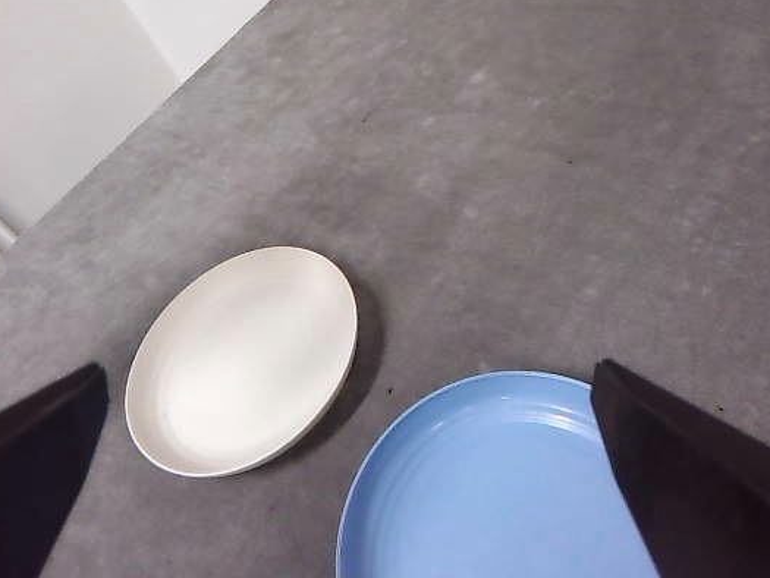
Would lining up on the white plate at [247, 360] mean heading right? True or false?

false

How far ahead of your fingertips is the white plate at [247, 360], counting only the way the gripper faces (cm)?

35.3 centimeters

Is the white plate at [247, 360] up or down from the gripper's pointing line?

down

